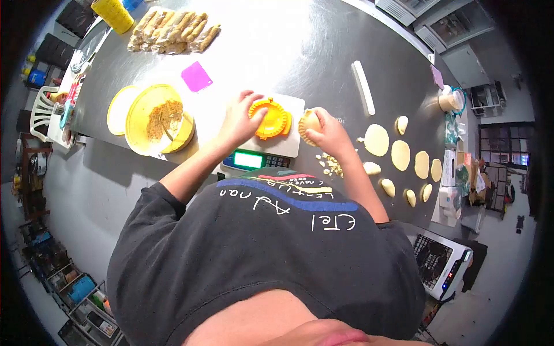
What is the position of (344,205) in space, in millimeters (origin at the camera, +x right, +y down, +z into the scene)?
(96, 38, 217)

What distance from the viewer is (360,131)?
562 millimetres

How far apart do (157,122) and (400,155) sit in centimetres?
89.7

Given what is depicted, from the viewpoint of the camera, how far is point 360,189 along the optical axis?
32.0 cm

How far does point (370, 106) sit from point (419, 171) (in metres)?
0.398

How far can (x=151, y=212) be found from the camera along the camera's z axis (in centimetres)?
23.4

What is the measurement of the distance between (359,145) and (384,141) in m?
0.119

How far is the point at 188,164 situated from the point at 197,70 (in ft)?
1.228

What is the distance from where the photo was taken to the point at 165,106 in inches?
17.70

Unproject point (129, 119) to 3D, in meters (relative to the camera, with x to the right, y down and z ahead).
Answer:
(-0.389, -0.157, 0.348)

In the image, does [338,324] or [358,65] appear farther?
[358,65]

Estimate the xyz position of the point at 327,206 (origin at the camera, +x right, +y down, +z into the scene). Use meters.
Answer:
(0.072, 0.038, 0.218)

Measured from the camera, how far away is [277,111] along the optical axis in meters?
0.441

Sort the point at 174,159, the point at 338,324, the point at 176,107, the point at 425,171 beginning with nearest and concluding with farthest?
the point at 338,324
the point at 176,107
the point at 174,159
the point at 425,171

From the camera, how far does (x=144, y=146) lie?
1.314 ft

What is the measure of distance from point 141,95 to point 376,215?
0.650 metres

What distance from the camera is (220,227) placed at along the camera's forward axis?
16.5cm

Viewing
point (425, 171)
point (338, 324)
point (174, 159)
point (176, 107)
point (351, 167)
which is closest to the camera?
point (338, 324)

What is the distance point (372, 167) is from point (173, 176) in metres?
0.603

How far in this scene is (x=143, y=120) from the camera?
420 mm

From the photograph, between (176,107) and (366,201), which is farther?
(176,107)

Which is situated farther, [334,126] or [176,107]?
[176,107]

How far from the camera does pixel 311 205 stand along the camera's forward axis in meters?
0.223
